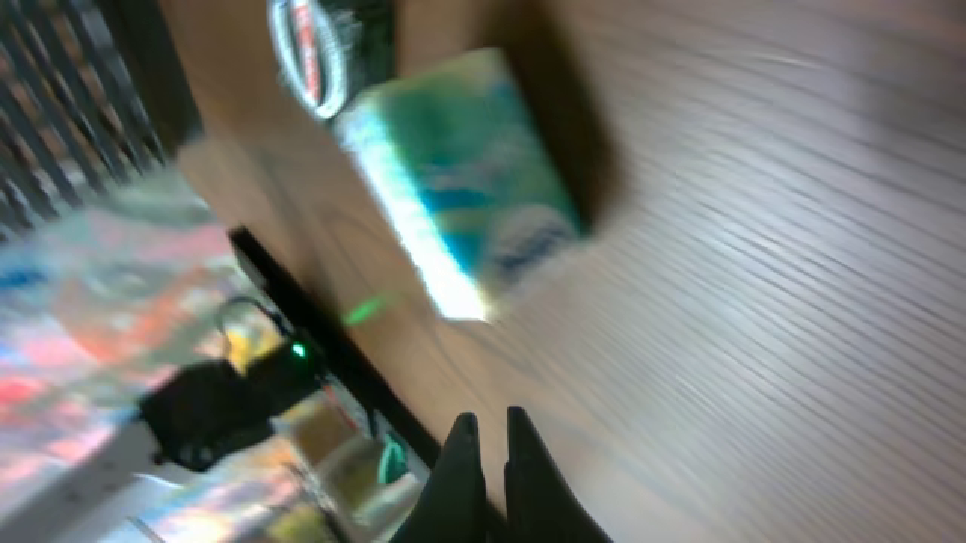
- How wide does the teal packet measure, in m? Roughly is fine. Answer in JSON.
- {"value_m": 0.06}
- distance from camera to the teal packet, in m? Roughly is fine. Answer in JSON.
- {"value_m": 0.14}
